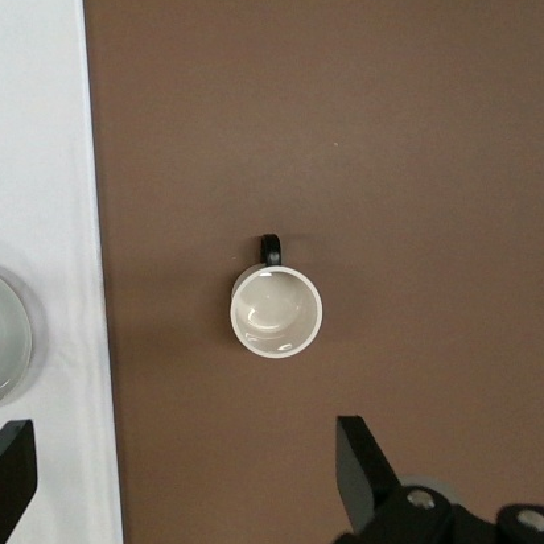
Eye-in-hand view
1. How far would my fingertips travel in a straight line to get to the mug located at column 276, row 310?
Around 17.7 inches to the mug located at column 276, row 310.
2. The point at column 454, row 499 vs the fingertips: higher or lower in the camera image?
The point at column 454, row 499 is lower in the camera image.
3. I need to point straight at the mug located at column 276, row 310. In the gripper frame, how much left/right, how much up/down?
Move 3.2 inches right and 2.9 inches down.
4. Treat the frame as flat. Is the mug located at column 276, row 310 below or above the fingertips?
The mug located at column 276, row 310 appears above the fingertips in the frame.
